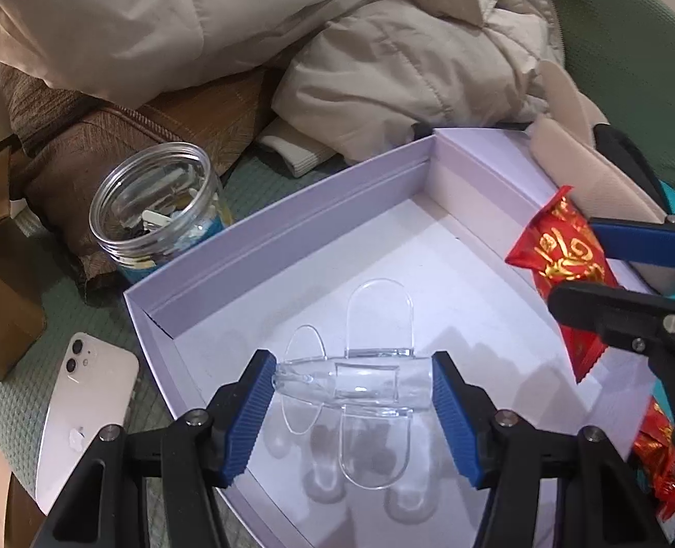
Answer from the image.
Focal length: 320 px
i need the depth for the spot at pixel [474, 214]
(Unit: millimetres) Tell me briefly.
Maybe 215 mm.

Which is the far one, the spot at pixel [251, 231] or the spot at pixel [369, 173]? Answer in a sentence.
I'd go with the spot at pixel [369, 173].

Tell which is farther away: the spot at pixel [102, 241] or the spot at pixel [302, 16]. Answer in a sentence.
The spot at pixel [302, 16] is farther.

How far is the spot at pixel [119, 229] from me, looking through this camera in millimetres? Answer in a sentence.
Its depth is about 145 mm.

